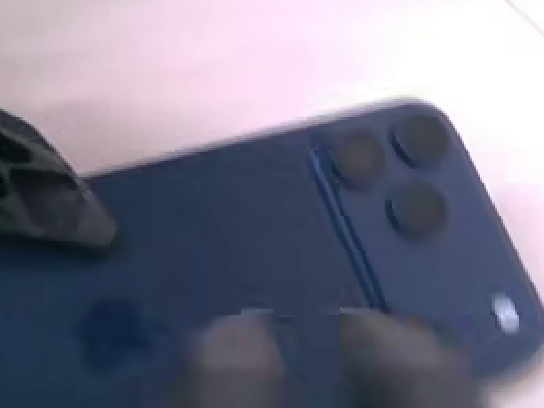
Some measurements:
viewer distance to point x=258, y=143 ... 19.3 cm.
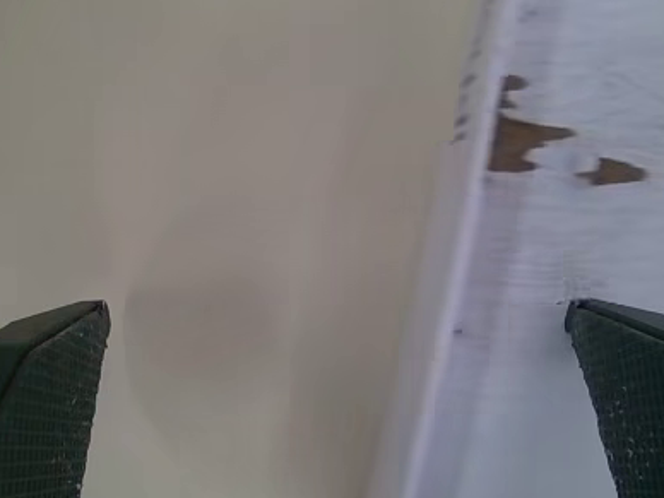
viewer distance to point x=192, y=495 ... 10.7 cm.
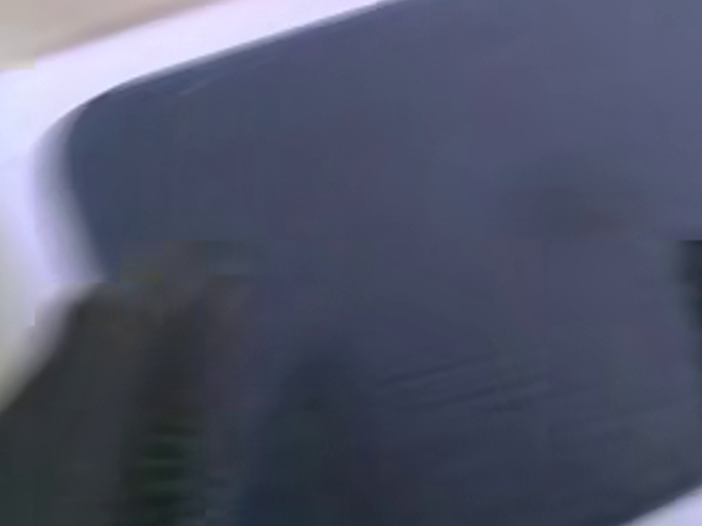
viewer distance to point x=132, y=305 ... 8.1 cm.
